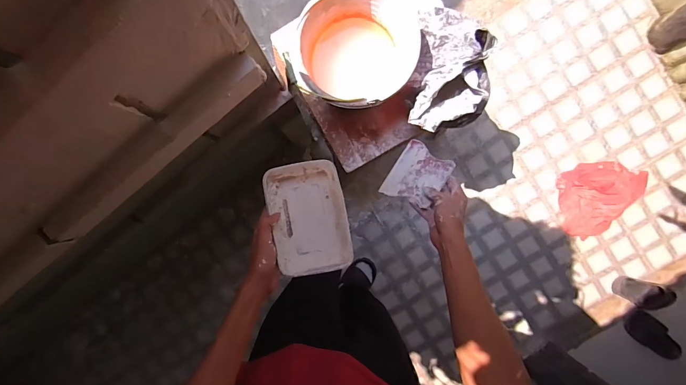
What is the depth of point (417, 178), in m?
0.631
